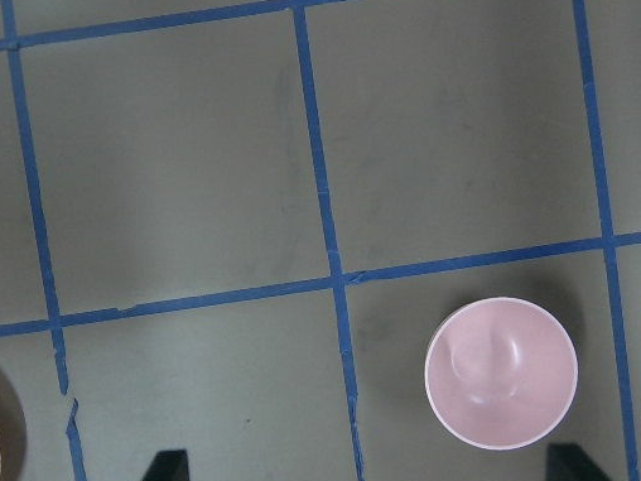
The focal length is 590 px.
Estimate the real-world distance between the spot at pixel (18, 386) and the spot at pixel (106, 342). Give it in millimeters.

86

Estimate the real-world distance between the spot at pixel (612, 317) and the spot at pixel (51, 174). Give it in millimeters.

497

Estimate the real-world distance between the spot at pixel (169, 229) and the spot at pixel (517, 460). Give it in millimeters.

364

